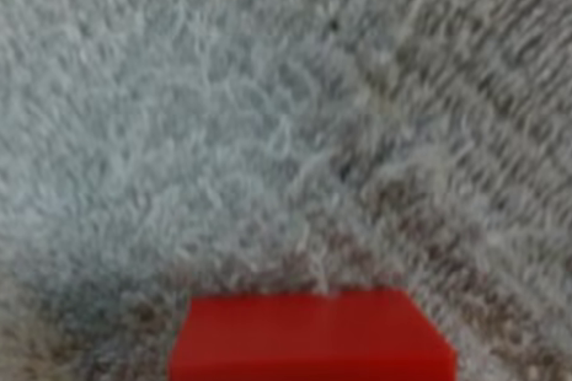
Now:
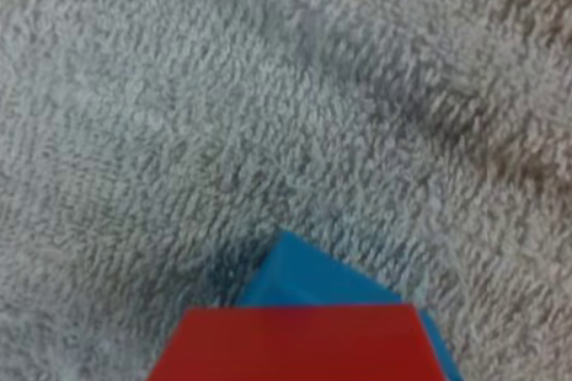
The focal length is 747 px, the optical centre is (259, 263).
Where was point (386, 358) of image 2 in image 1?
on the gripper
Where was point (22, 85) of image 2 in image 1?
out of view
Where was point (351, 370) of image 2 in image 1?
on the gripper
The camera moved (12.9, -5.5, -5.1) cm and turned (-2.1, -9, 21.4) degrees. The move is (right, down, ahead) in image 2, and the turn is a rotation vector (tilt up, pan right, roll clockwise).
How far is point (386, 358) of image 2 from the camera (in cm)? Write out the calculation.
Match in image 1: it moves with the camera, so can't triangulate
Depth by eye ≈ 9.8 cm
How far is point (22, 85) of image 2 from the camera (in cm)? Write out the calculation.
Match in image 1: out of view, so can't triangulate
Depth by eye ≈ 15.3 cm
